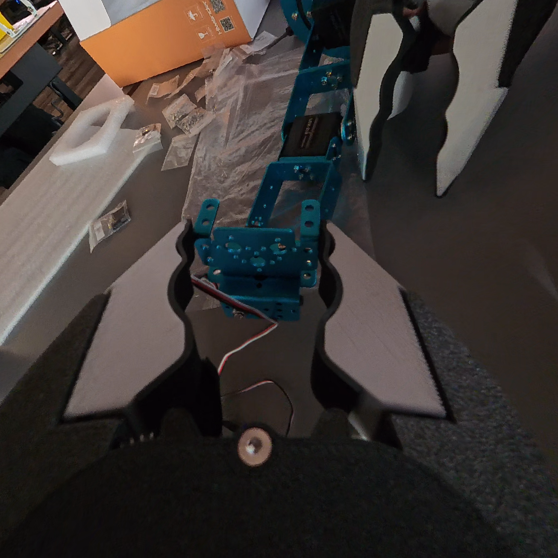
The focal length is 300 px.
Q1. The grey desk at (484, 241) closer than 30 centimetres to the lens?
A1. Yes

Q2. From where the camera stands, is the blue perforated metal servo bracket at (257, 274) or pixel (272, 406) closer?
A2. The blue perforated metal servo bracket at (257, 274)

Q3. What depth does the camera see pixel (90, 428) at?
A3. Approximately 6 centimetres

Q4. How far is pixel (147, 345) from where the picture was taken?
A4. Approximately 7 centimetres

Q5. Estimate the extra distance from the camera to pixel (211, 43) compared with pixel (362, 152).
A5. Approximately 19 centimetres

